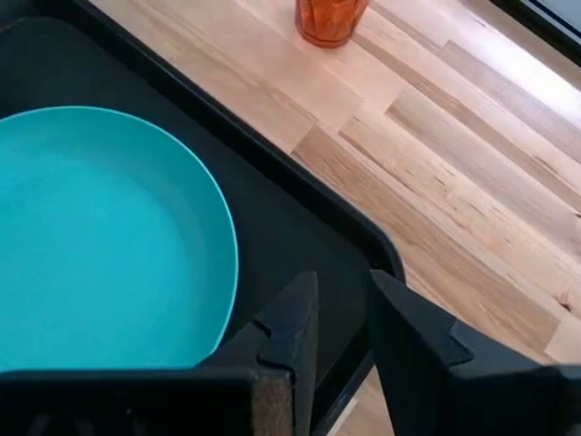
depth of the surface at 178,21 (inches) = 15.0
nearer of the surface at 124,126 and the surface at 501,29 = surface at 124,126
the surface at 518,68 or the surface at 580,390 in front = surface at 580,390
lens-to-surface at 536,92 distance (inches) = 15.4
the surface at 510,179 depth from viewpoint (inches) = 14.5
